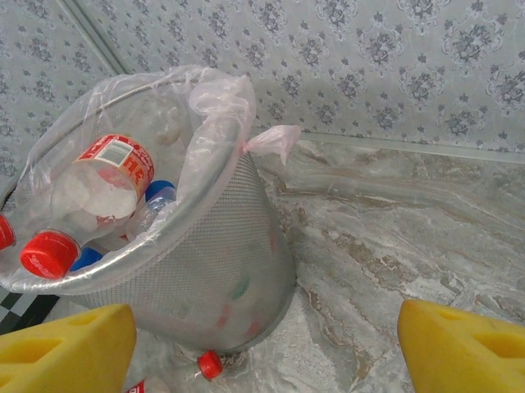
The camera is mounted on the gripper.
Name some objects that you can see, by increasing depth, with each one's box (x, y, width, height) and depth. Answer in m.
1. clear plastic bottle: [21, 134, 133, 144]; 0.271 m
2. clear plastic bottle: [0, 187, 52, 63]; 0.281 m
3. clear plastic bottle: [126, 180, 50, 62]; 0.291 m
4. silver mesh trash bin: [0, 66, 296, 286]; 0.301 m
5. clear plastic bag: [0, 66, 300, 230]; 0.369 m

